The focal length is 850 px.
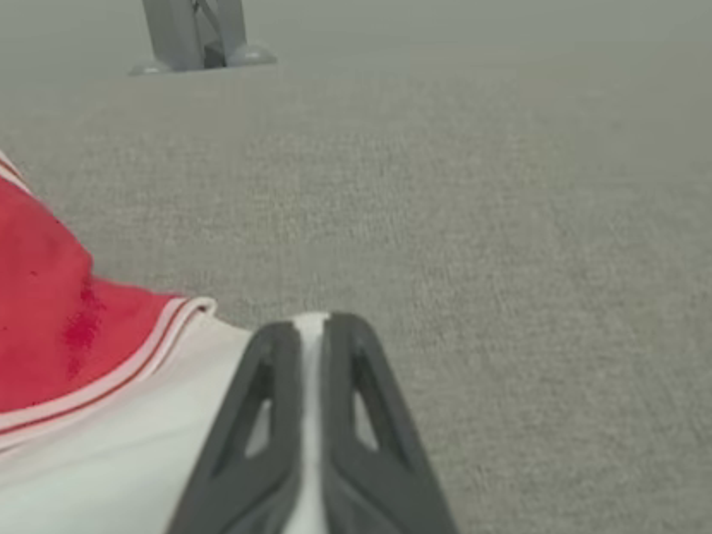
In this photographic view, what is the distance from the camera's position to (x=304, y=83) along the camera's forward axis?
1.068ft

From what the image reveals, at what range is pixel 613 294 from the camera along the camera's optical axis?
0.695ft

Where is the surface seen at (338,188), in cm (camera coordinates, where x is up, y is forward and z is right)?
(2.4, 25.6, -0.6)

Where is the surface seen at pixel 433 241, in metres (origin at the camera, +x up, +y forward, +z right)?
(0.007, 0.232, 0.020)

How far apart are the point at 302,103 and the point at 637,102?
0.117 m

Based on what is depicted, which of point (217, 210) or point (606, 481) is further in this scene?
point (217, 210)

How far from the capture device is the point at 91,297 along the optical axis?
0.197m

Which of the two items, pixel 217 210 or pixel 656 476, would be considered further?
pixel 217 210

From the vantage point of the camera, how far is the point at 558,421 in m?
0.179

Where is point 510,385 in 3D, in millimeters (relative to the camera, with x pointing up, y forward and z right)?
(-26, 187, 33)

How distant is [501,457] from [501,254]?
0.069 m

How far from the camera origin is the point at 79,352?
0.596 ft

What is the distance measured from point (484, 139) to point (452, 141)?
11 mm

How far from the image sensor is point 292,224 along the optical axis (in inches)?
9.45

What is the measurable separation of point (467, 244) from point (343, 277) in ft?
0.117

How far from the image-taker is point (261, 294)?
0.214 meters

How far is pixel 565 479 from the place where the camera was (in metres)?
0.167

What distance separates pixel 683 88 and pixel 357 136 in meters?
0.118

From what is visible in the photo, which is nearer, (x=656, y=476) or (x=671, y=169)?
(x=656, y=476)

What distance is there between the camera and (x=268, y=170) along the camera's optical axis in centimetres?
26.7

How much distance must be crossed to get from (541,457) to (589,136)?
139 millimetres
